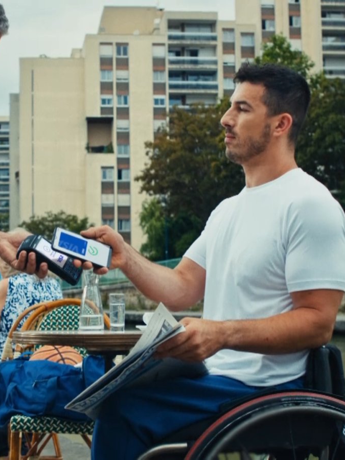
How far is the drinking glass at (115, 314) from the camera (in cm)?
453.5
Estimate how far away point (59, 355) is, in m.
4.79
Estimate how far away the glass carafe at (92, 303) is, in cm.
441.0
